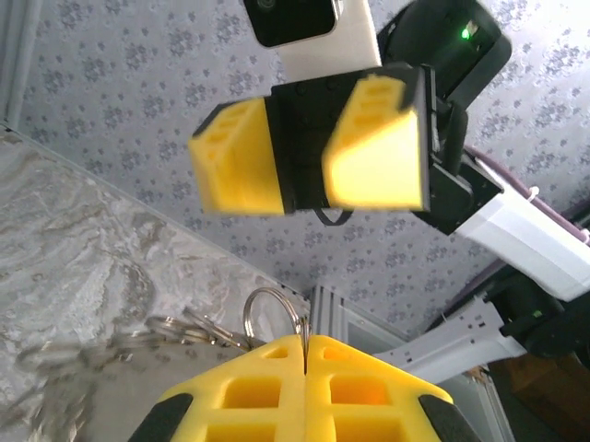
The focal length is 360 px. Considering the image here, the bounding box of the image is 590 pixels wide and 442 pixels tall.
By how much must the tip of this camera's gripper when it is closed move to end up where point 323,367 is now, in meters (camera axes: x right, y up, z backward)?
(0.003, 0.005, 0.019)

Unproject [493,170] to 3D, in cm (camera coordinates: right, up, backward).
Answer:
(16.8, 4.4, -31.2)

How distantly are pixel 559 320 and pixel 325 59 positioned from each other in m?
0.371

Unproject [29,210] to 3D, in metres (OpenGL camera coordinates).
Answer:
(-0.421, 0.017, -0.556)

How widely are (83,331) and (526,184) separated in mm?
774

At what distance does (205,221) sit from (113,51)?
36.1 cm

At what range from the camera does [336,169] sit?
0.109m

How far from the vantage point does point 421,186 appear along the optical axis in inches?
4.99

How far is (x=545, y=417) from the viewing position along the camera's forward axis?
100.11 inches

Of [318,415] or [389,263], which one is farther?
[389,263]

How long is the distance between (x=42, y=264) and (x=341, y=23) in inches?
21.23

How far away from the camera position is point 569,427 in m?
2.522

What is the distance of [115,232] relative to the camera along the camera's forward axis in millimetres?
622

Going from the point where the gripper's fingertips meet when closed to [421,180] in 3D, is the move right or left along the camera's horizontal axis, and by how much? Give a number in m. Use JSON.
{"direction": "right", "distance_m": 0.042}

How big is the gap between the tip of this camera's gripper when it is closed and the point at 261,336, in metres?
0.582

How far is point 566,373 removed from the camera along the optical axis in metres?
2.357

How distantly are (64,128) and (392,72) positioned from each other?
0.758 metres

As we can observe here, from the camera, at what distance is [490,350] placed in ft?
1.386

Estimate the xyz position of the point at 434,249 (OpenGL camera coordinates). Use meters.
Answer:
(0.289, -0.059, -0.771)

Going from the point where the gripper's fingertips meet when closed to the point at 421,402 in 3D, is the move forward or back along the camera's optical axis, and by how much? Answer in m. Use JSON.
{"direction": "back", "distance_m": 0.032}

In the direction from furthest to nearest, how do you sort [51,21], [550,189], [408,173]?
[550,189] → [51,21] → [408,173]

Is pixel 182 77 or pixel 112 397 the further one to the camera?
pixel 182 77

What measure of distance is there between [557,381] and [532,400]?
0.782ft

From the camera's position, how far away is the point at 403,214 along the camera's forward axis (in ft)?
2.410

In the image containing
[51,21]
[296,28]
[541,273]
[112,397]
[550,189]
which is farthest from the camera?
[550,189]

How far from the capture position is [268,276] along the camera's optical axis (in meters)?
0.789

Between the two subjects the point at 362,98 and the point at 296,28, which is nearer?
the point at 362,98
